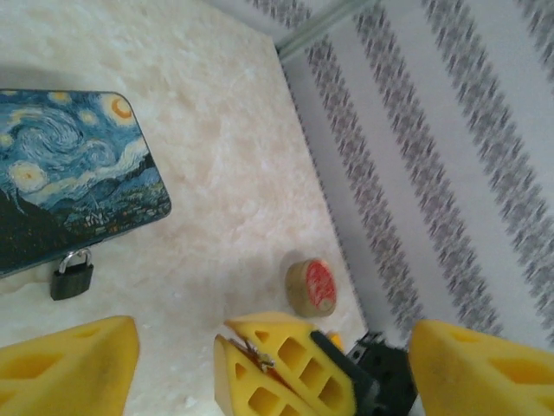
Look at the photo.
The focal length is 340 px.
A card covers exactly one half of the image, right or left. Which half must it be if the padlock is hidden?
left
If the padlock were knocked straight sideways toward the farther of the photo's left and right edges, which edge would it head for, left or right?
right
